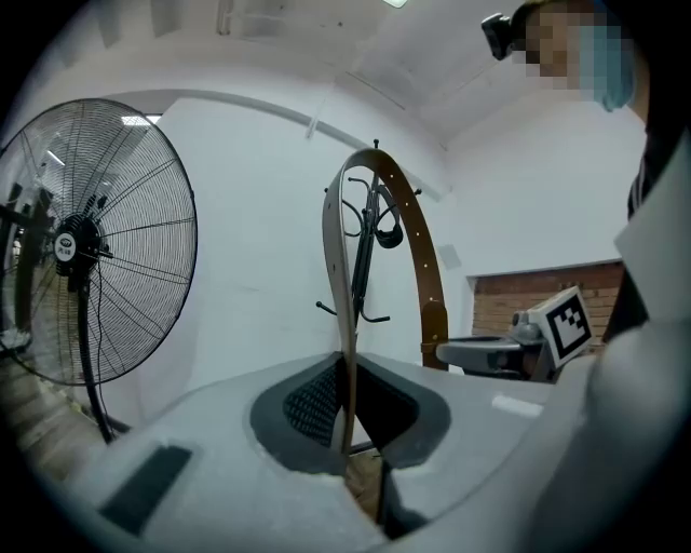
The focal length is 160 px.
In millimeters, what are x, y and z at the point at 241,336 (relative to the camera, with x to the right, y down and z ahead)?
(-465, 274, 627)

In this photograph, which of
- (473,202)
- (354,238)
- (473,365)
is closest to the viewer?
(473,365)

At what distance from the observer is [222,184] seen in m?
0.63

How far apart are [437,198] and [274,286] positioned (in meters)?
1.61

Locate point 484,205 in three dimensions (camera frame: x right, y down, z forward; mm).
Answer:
(1256, -630, 1156)

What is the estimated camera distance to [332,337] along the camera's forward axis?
81.2cm

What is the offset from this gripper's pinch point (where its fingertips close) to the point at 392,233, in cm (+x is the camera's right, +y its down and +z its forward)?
(19.6, -23.4, 58.0)

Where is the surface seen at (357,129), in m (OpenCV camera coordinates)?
(0.089, -1.097, 0.982)

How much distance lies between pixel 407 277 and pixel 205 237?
1.19 meters

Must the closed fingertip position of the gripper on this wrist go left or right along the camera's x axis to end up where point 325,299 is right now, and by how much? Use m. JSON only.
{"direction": "left", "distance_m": 0.112}

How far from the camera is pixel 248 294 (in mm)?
663

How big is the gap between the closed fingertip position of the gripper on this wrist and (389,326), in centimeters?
94.7

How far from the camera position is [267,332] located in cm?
67.9

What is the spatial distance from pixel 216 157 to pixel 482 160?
2228 mm

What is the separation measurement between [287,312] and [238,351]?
291 millimetres

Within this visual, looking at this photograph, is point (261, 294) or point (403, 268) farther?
point (403, 268)

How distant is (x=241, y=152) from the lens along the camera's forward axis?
0.68m

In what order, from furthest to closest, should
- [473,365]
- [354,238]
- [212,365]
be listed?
[354,238] > [212,365] > [473,365]

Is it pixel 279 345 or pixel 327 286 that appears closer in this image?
pixel 279 345

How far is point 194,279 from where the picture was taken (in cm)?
56.2

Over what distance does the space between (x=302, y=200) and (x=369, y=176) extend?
1.783 feet

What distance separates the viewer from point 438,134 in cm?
150.7

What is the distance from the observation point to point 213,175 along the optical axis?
611mm

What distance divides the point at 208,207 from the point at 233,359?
2.324ft

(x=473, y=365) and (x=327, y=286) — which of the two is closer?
(x=473, y=365)

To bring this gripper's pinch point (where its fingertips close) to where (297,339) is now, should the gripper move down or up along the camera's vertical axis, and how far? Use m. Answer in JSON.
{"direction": "down", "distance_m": 0.258}

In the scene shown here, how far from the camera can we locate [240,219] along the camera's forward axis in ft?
2.19
